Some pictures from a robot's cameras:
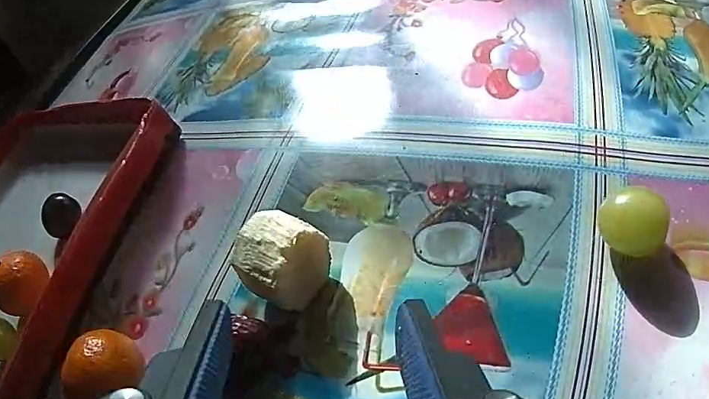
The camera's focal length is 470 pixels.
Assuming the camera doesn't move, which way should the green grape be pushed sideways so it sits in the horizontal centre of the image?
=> Left.
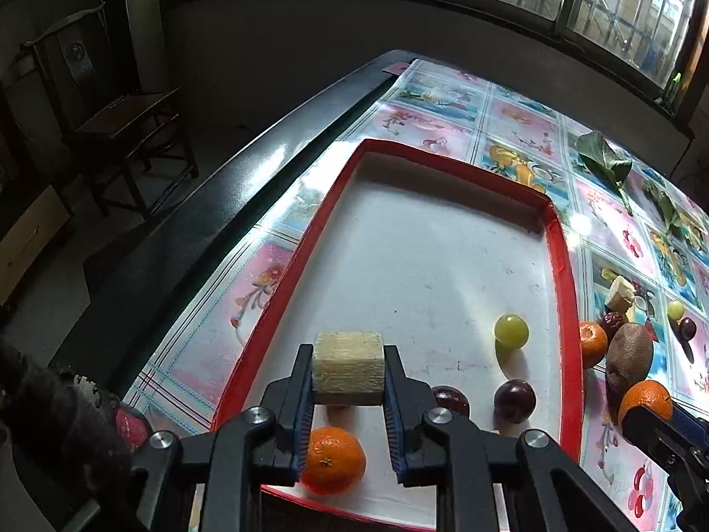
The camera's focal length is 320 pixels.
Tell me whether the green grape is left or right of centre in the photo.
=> Right.
